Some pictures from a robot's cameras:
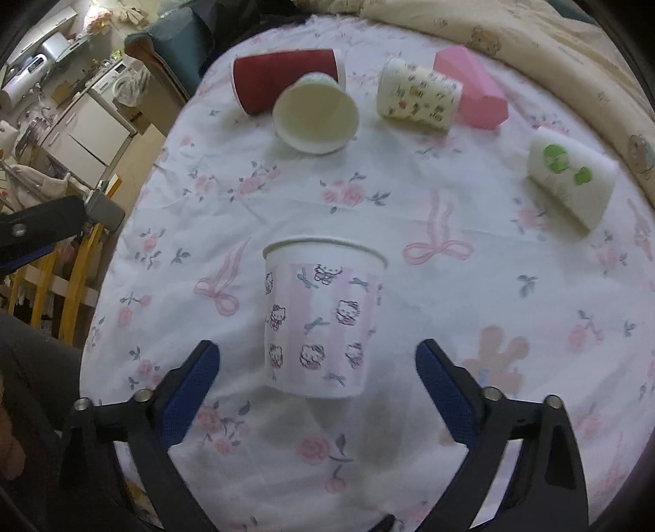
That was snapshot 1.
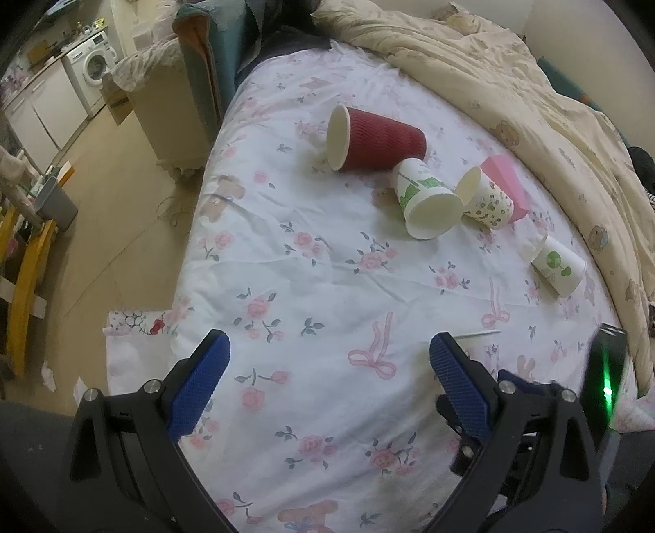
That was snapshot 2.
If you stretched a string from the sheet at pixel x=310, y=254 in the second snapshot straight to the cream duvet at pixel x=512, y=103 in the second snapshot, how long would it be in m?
0.561
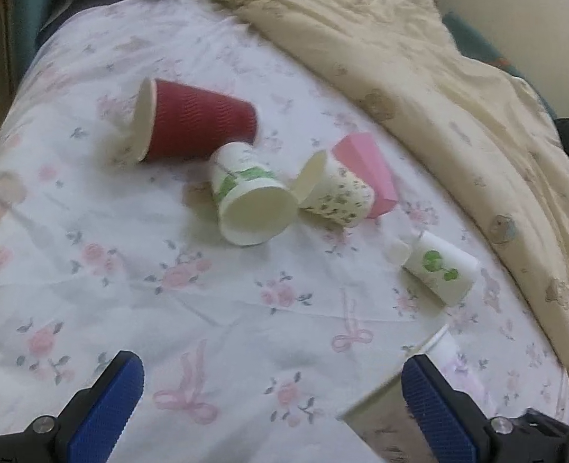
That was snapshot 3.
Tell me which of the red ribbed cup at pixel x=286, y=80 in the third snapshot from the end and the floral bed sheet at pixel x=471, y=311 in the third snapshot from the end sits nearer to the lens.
floral bed sheet
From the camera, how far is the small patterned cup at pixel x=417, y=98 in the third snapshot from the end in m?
0.164
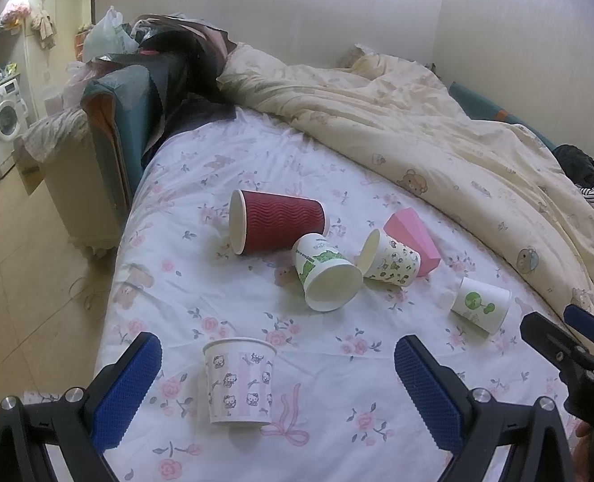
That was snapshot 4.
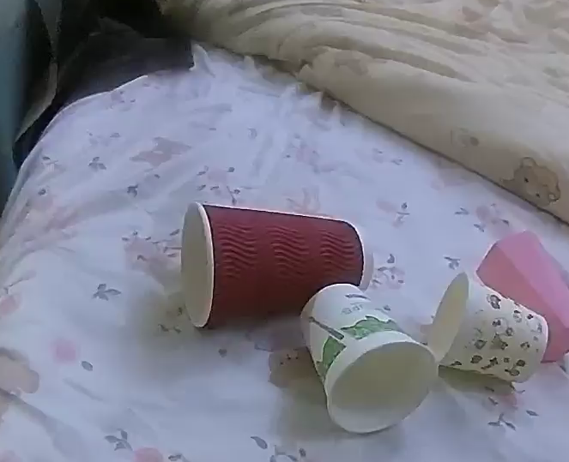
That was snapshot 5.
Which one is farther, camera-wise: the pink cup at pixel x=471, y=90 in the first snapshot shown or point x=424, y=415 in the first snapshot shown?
pink cup at pixel x=471, y=90 in the first snapshot shown
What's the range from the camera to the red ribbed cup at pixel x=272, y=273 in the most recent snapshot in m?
0.349
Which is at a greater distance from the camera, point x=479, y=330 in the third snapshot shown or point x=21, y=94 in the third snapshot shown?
point x=479, y=330 in the third snapshot shown
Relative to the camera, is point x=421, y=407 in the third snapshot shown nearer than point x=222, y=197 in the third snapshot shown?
yes
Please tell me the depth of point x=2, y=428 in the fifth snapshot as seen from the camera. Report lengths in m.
0.266
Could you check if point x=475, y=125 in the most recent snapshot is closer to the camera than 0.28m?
no
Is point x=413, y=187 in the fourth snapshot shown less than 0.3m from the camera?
no
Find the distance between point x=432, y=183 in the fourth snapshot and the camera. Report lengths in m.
0.505
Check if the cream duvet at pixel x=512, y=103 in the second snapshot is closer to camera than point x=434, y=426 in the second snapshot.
no
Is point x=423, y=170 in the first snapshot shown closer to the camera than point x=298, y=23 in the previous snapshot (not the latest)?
yes
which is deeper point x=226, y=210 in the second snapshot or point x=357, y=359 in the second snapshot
point x=226, y=210 in the second snapshot
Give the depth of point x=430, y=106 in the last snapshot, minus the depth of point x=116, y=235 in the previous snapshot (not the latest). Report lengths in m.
-0.137
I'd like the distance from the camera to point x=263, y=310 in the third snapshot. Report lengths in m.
0.274
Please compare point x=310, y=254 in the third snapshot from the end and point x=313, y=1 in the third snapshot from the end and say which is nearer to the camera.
point x=310, y=254 in the third snapshot from the end
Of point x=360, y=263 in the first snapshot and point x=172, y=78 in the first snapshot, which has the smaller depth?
point x=360, y=263 in the first snapshot
